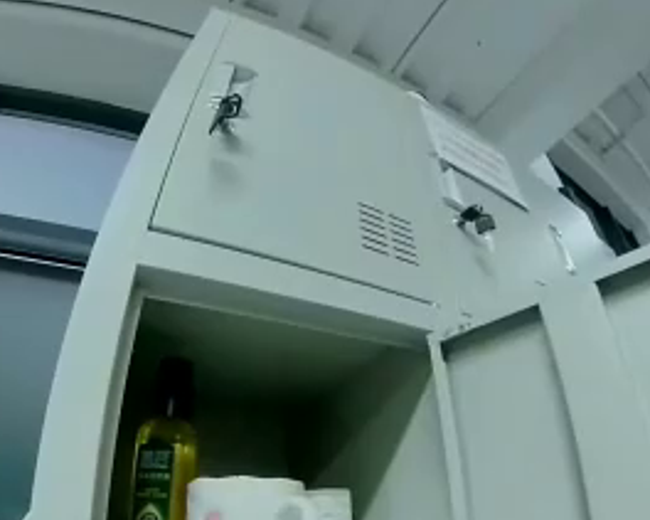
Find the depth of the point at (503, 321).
28.2 cm

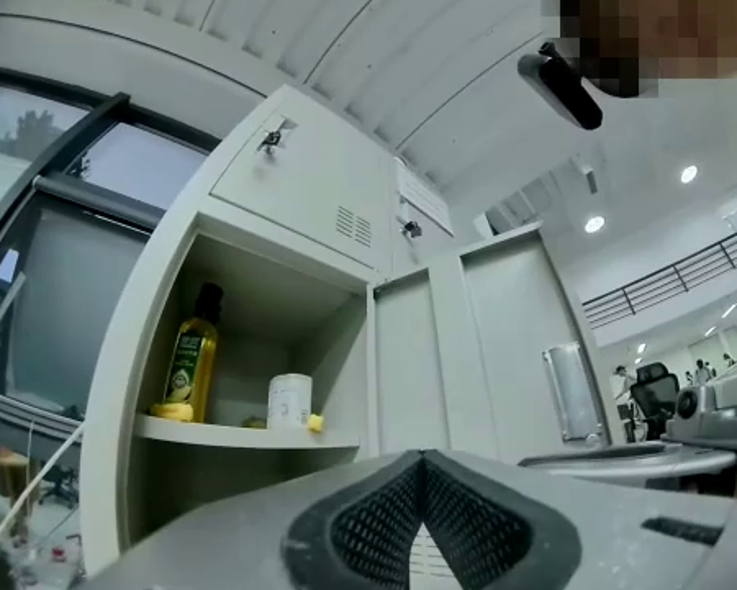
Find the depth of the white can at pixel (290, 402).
32.2 cm

